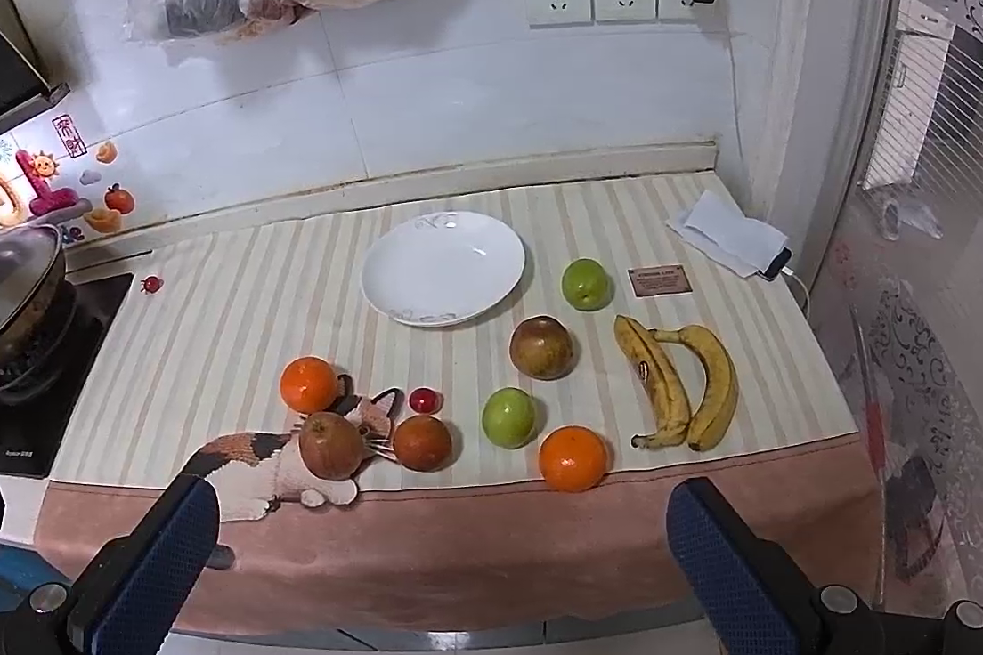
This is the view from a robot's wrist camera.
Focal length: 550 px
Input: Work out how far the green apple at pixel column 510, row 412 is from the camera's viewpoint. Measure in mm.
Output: The depth is 502 mm.
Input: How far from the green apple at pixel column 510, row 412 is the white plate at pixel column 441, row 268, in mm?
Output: They're about 270 mm apart.
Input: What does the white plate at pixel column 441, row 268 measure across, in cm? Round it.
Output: I'd say 21 cm.
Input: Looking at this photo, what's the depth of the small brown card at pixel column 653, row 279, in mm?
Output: It's roughly 645 mm from the lens.
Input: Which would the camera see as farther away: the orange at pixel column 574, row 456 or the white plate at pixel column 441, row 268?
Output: The white plate is deeper.
